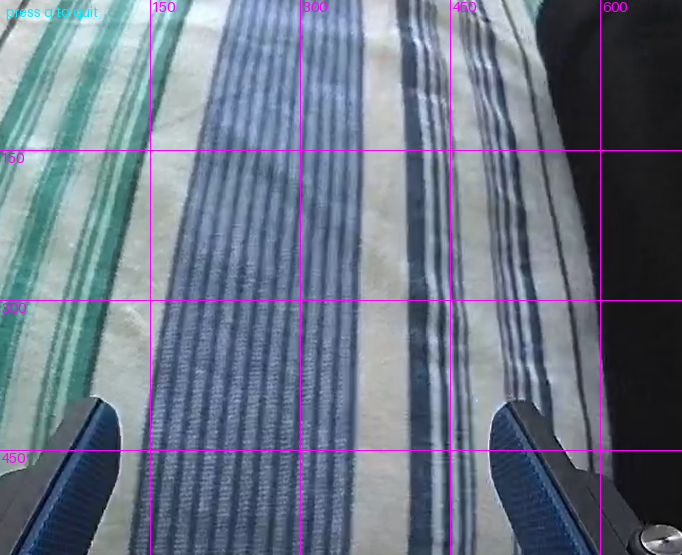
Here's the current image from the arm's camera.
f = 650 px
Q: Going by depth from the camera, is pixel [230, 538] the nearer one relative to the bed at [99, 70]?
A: yep
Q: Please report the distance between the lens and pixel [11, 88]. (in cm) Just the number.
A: 18.6
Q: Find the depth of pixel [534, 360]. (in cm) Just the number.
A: 19.1
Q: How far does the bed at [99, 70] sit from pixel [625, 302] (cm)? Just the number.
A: 18.6
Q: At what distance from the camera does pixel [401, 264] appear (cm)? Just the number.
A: 19.1
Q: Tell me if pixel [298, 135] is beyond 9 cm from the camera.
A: yep
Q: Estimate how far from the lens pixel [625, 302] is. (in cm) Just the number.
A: 19.1
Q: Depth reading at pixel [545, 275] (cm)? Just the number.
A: 20.9
